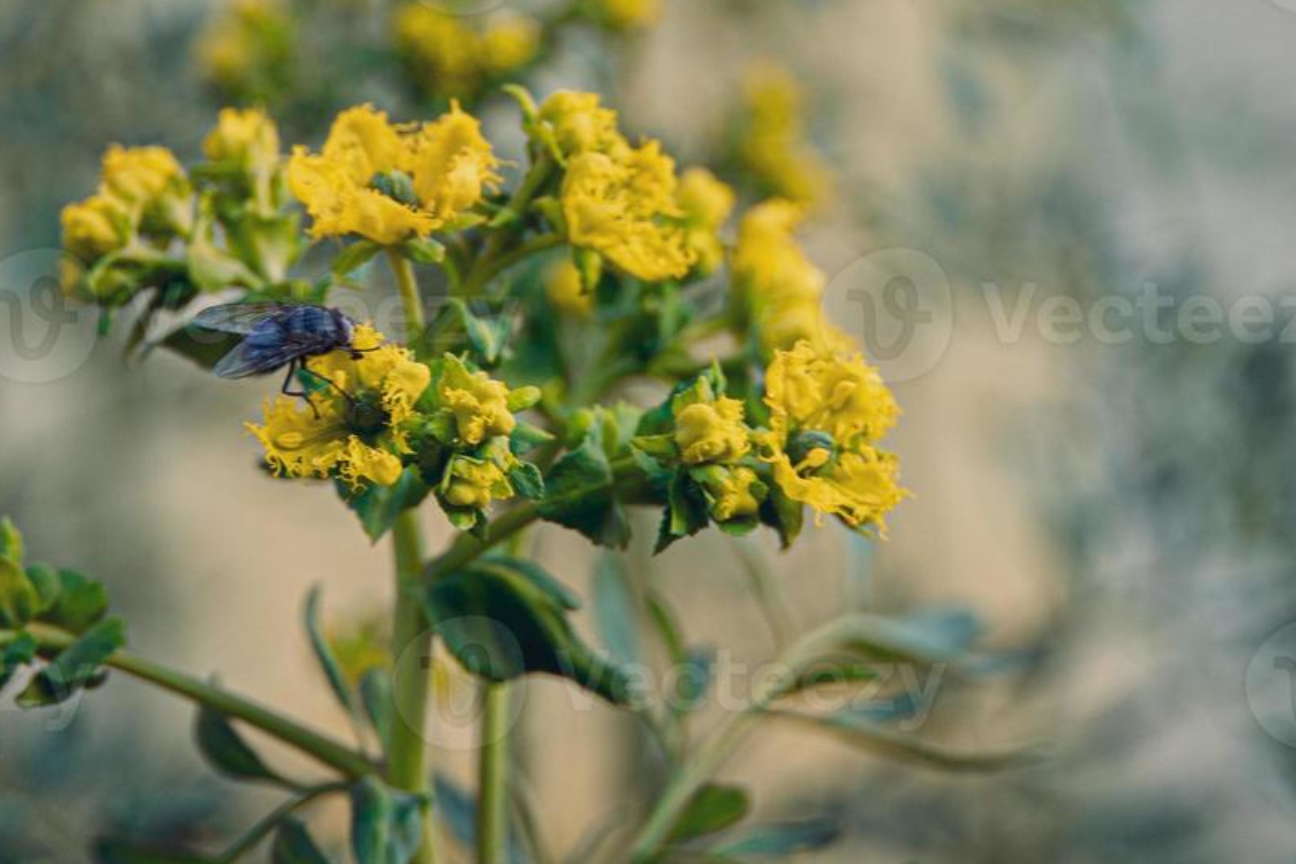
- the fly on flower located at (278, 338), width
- 0.006 metres
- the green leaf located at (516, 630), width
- 0.007 metres
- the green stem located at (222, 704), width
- 0.002 metres
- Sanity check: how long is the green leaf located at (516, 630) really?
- 0.015 metres
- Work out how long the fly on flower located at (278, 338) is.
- 0.011 metres
